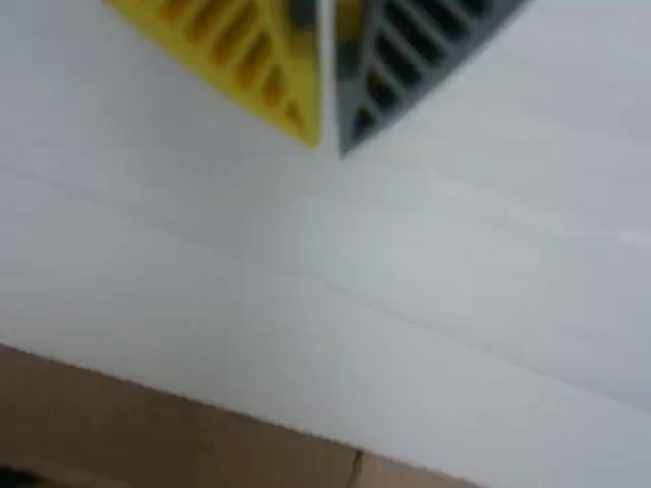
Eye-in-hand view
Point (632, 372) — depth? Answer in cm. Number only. 25.7
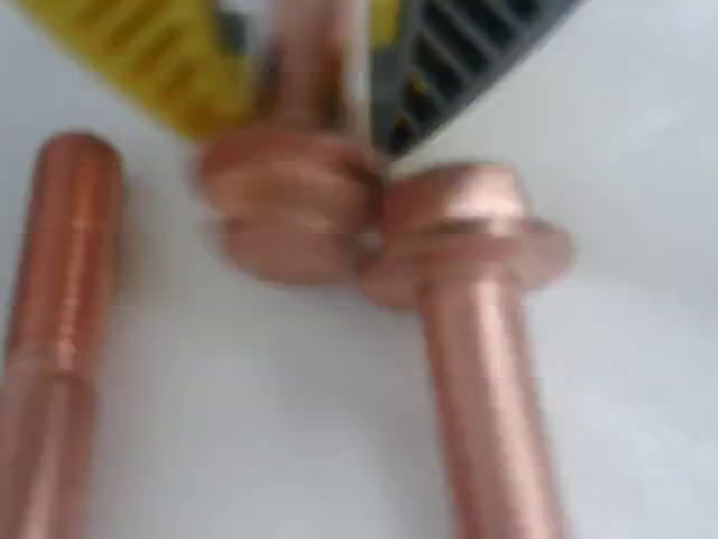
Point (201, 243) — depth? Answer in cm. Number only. 11.4
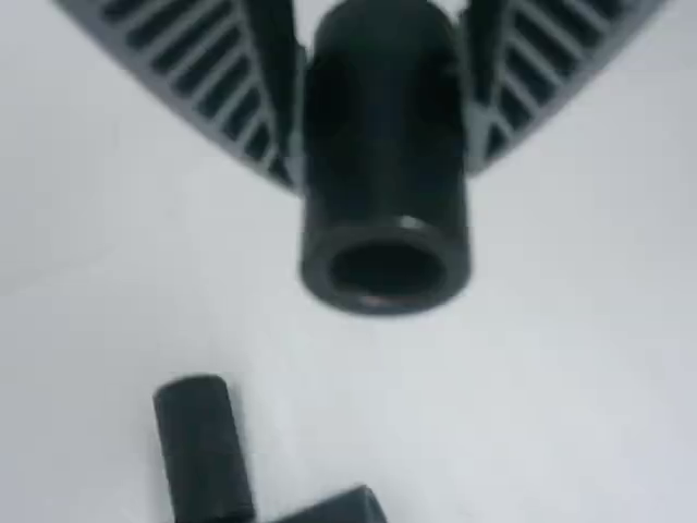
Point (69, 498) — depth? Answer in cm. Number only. 26.8
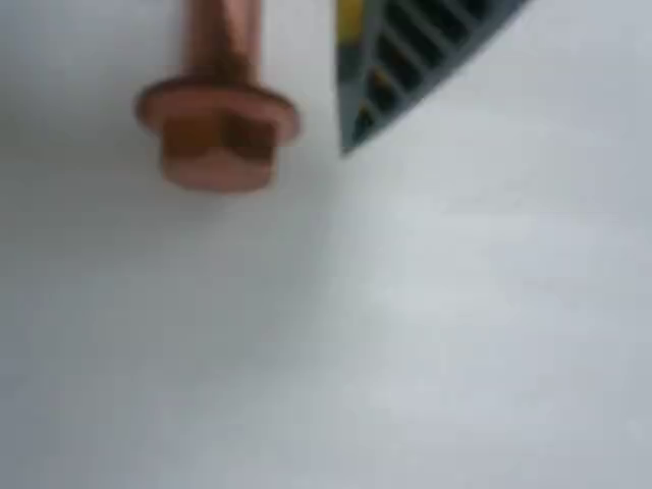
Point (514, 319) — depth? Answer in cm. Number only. 13.7
